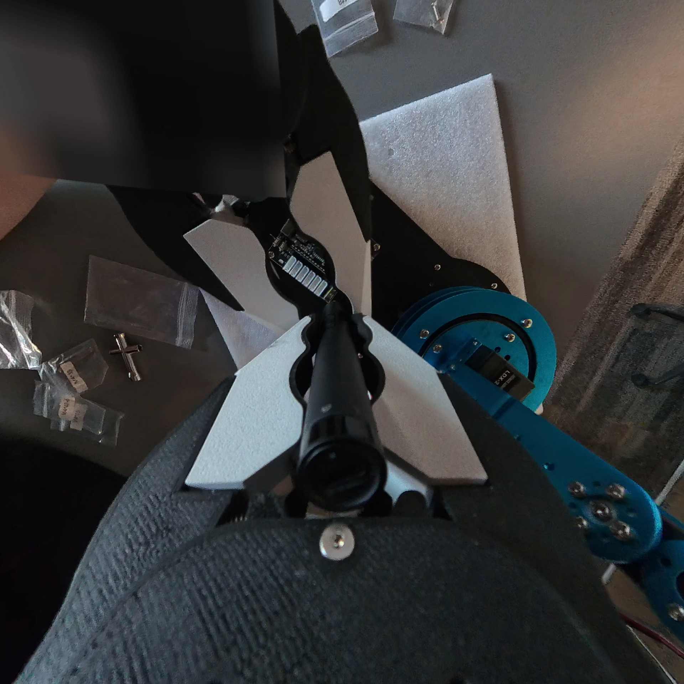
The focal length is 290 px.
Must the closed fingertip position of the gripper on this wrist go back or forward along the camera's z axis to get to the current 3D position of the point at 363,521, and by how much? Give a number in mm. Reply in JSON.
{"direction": "back", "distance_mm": 100}

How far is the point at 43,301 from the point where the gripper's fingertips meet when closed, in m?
0.276

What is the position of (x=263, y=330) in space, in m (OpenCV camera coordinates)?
(-0.073, -0.011, 0.266)

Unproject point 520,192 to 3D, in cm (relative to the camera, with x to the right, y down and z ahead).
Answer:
(15.5, -13.0, 24.9)

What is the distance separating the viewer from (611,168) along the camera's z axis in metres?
0.247

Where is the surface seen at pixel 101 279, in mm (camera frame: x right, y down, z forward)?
(-207, -54, 248)

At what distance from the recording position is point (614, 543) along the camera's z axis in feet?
0.259

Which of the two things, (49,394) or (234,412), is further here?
(49,394)

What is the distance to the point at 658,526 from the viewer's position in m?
0.075

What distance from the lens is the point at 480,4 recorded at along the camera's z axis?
0.211 m

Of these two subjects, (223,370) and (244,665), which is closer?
(244,665)

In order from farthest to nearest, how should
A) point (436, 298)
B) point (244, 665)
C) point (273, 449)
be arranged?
point (436, 298)
point (273, 449)
point (244, 665)

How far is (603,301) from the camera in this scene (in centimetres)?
139.2

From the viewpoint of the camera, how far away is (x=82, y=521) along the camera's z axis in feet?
0.885

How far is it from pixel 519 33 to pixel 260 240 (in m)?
0.271

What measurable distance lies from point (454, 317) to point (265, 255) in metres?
0.129

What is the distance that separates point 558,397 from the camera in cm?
153.5

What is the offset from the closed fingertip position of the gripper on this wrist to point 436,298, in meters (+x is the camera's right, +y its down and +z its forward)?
(0.068, -0.017, 0.048)

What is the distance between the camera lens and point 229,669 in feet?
0.124

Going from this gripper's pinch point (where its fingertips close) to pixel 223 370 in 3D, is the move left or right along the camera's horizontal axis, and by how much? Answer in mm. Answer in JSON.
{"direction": "left", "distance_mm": 112}

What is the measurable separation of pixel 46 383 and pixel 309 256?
27.4 cm

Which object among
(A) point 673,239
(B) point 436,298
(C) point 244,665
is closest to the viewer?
(C) point 244,665

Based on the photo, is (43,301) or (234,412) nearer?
(234,412)

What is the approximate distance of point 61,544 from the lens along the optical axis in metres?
0.253

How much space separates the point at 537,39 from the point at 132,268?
0.370m

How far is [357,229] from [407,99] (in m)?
0.174

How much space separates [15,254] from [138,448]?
0.657ft
